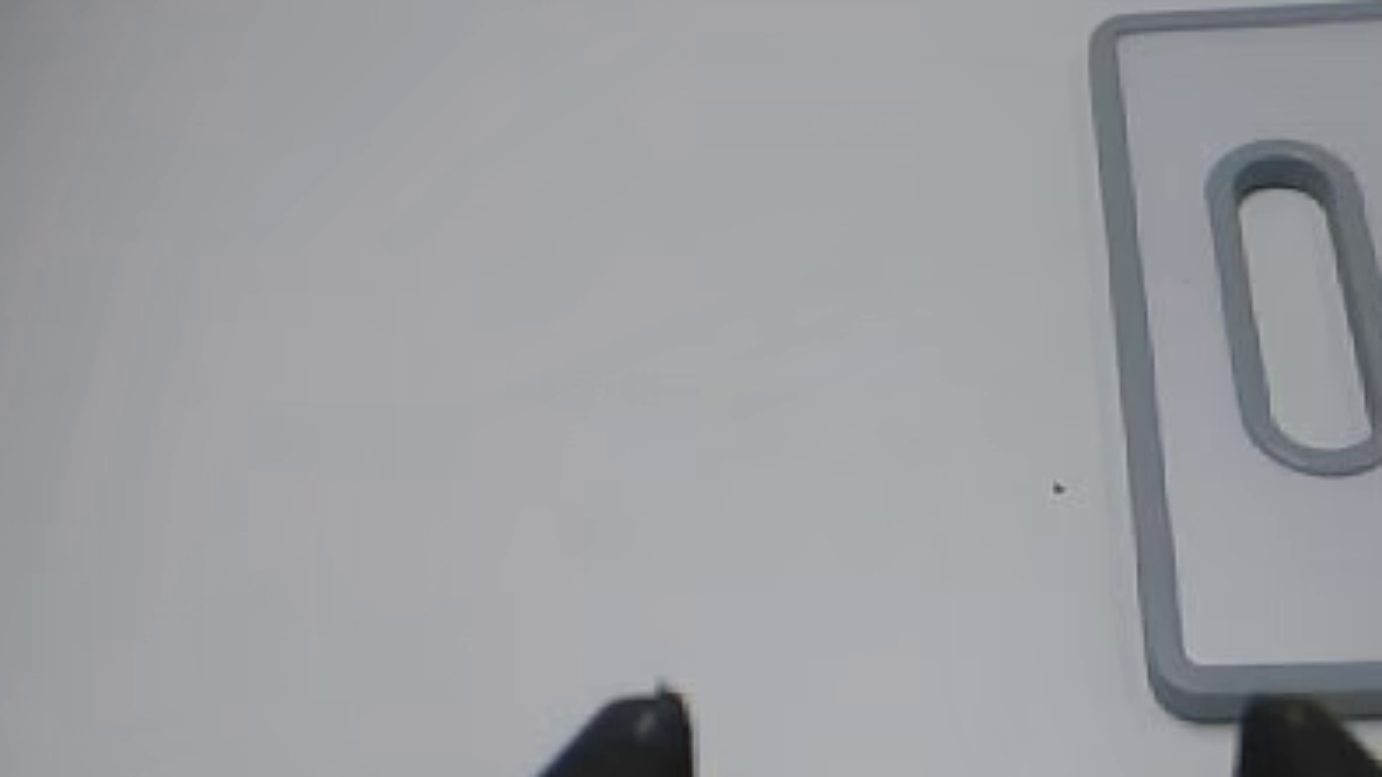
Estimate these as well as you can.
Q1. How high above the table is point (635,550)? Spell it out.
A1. zero centimetres

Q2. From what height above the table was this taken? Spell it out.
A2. thirty-four centimetres

